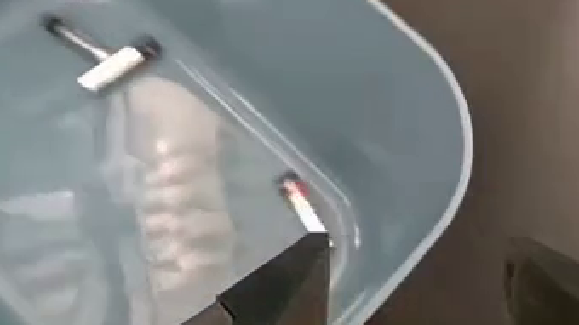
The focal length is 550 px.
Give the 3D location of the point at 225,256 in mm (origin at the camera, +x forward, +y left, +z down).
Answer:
(267, 29, 44)

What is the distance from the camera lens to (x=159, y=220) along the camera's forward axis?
0.273 meters

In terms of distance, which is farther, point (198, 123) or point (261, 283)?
point (198, 123)

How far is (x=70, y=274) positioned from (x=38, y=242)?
0.86 inches

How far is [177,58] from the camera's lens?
30.9cm

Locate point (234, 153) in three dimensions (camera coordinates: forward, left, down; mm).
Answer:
(288, 27, -4)

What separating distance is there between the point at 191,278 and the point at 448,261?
0.404ft

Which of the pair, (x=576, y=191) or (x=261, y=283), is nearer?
(x=261, y=283)

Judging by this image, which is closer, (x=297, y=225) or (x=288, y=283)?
(x=288, y=283)

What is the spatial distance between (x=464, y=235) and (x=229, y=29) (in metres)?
0.156

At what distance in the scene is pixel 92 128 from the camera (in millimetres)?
293

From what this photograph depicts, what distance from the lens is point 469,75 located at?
0.310 meters

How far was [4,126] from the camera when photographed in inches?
11.51

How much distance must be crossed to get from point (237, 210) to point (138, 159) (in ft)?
0.183

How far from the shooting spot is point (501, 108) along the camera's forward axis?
0.988 feet

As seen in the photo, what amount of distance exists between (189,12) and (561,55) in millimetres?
217

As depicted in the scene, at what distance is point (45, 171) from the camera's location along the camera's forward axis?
0.283m

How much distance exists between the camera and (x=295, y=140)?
28.9 cm

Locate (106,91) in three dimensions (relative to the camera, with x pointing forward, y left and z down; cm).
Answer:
(30.1, 9.3, -3.7)

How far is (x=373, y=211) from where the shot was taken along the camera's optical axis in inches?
10.39

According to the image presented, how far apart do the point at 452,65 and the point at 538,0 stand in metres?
0.083
